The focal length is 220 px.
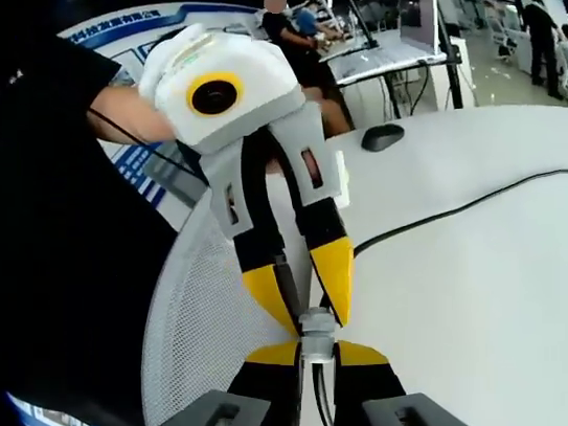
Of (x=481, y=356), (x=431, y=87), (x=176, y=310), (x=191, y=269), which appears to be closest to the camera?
(x=481, y=356)

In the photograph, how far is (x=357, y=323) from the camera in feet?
0.73

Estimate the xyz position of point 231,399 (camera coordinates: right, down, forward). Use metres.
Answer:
(-0.018, 0.054, 0.048)

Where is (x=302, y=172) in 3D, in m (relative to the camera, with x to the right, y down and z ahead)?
(0.010, -0.022, 0.120)

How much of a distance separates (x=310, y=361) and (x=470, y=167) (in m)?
0.37

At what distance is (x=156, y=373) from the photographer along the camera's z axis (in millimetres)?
154

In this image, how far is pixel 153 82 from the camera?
0.286 feet

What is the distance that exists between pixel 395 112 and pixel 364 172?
1369 mm

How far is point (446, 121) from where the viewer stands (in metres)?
0.36

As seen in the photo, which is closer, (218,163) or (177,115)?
(177,115)

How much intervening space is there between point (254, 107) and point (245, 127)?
0.02 meters

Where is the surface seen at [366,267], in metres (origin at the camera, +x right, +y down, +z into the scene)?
(0.106, 0.069, 0.264)

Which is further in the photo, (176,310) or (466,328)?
(176,310)

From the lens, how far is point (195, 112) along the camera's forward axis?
0.10 m

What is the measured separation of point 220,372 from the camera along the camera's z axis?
0.661ft

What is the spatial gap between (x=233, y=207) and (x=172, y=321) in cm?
17.5

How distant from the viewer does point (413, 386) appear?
141 millimetres

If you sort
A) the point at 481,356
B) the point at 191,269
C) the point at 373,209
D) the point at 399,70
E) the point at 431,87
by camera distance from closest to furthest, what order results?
1. the point at 481,356
2. the point at 191,269
3. the point at 373,209
4. the point at 399,70
5. the point at 431,87

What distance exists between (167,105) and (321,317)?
0.444 feet

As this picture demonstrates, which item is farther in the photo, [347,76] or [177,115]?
[347,76]

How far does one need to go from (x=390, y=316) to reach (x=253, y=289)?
6.92 inches

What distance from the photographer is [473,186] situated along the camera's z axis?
244 mm

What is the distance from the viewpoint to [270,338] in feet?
0.86
